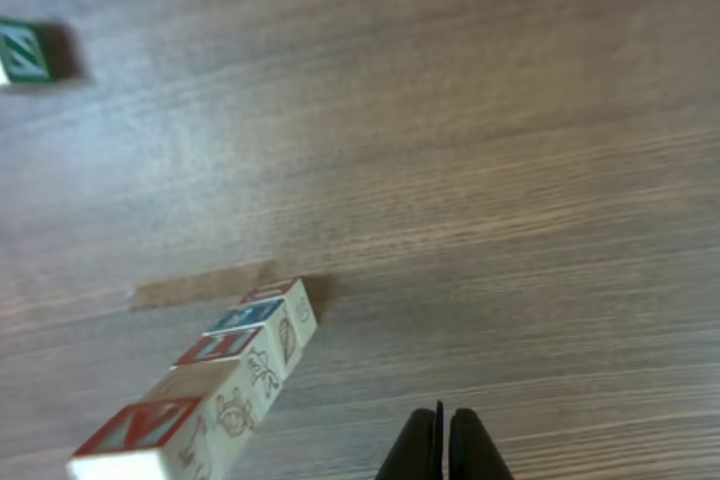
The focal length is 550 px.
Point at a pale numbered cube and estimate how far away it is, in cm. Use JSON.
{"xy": [289, 290], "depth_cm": 28.0}
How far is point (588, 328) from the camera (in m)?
0.299
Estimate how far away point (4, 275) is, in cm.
30.9
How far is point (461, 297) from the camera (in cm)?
29.9
